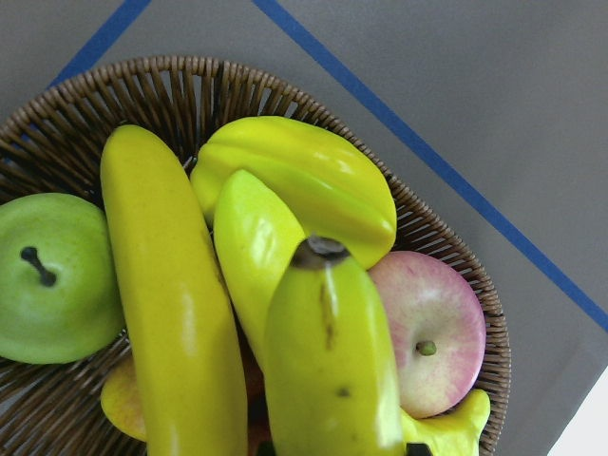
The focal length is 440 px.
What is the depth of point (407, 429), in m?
0.18
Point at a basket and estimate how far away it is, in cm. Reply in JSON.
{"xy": [237, 80], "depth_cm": 21.9}
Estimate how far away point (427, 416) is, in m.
0.21
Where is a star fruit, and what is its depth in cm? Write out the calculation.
Position in the image: (295, 180)
Endpoints: (201, 149), (396, 216)
Size in the image = √((396 − 201)² + (216 − 149)²) = 206 px
Actual size ≈ 9.7 cm
Depth = focal length × actual size ÷ size in the image = 440 × 9.7 ÷ 206 = 20.7 cm
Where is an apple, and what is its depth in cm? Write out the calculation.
Position in the image: (431, 332)
Endpoints: (416, 253), (453, 406)
Size in the image = √((453 − 416)² + (406 − 253)²) = 157 px
Actual size ≈ 7.5 cm
Depth = focal length × actual size ÷ size in the image = 440 × 7.5 ÷ 157 = 21.0 cm
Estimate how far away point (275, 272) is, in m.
0.16
